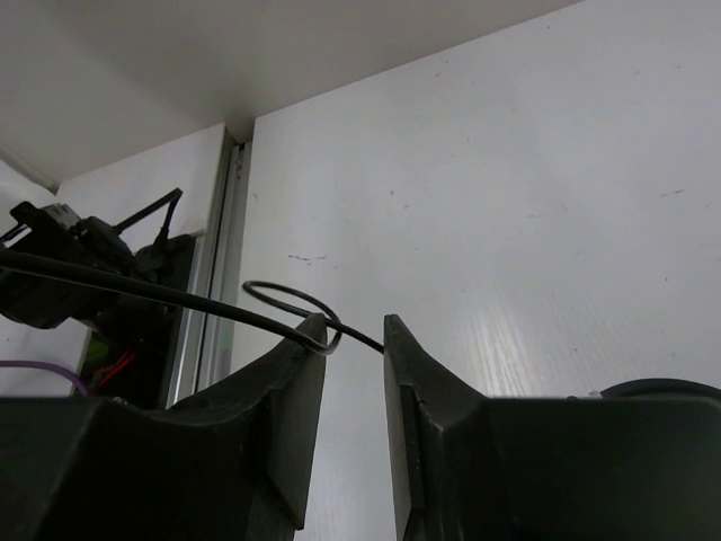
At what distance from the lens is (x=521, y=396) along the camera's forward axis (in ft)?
0.93

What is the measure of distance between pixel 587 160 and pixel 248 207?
33.7 centimetres

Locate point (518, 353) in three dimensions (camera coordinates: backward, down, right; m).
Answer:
(-0.299, 0.058, 0.101)

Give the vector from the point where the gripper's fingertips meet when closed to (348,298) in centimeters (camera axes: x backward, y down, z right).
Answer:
(-22.2, 0.7, -1.2)

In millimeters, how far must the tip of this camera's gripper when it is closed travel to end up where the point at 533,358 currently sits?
190

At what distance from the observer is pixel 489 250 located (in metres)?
0.35

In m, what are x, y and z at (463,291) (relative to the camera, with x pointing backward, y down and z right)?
(-0.340, 0.018, 0.071)

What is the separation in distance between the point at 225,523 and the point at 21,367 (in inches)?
20.33

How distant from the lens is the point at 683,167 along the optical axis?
34.1cm

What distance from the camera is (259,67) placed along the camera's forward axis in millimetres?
530

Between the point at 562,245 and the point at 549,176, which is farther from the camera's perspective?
the point at 549,176

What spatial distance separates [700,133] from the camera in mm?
354

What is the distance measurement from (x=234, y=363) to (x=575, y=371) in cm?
26.0

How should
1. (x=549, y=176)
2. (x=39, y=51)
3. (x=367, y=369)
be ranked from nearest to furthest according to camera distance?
(x=367, y=369)
(x=549, y=176)
(x=39, y=51)

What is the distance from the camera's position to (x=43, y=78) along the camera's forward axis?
0.52 m

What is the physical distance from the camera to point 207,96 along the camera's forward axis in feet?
1.82

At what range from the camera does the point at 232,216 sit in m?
0.49

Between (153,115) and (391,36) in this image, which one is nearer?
(391,36)

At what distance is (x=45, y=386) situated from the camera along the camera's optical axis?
423 millimetres

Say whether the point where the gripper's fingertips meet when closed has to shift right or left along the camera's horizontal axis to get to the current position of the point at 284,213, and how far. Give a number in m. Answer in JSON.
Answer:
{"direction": "left", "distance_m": 0.083}

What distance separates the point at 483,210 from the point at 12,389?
0.48m

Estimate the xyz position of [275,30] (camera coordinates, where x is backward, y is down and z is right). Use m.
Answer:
(-0.499, -0.268, -0.108)

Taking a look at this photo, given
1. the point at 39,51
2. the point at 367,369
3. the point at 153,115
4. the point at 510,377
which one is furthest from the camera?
the point at 153,115

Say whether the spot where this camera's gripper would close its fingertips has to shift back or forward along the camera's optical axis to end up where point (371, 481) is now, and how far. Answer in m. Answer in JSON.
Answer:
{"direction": "forward", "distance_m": 0.133}

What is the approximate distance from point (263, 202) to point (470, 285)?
252mm

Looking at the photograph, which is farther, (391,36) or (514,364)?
(391,36)

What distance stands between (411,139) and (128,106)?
0.37 metres
